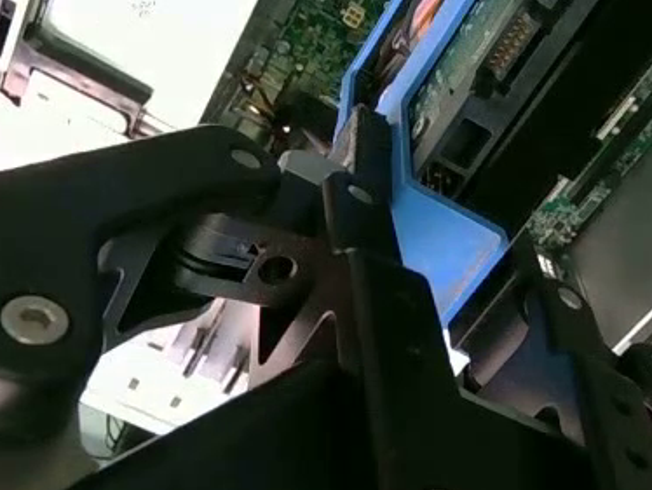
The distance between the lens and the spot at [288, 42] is 17.0in.
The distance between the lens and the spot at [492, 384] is 5.0in.
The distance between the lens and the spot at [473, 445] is 3.0in.
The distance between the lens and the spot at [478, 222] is 5.2in.
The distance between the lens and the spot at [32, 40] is 11.7in.
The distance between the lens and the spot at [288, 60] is 17.2in.
